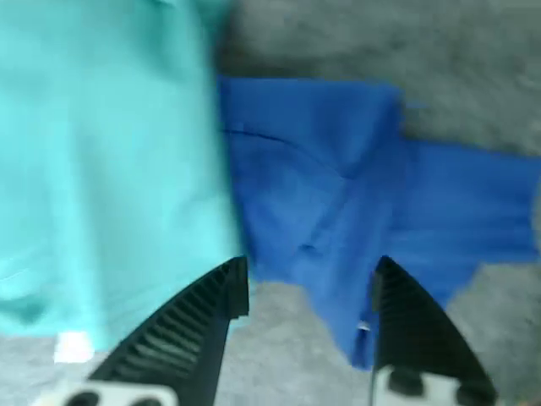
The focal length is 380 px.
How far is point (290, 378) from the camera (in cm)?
21.3
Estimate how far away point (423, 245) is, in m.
0.17
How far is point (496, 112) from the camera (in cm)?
16.2
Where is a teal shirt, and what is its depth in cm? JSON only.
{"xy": [101, 170], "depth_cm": 13.0}
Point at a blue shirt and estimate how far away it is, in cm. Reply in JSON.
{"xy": [339, 194], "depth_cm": 14.7}
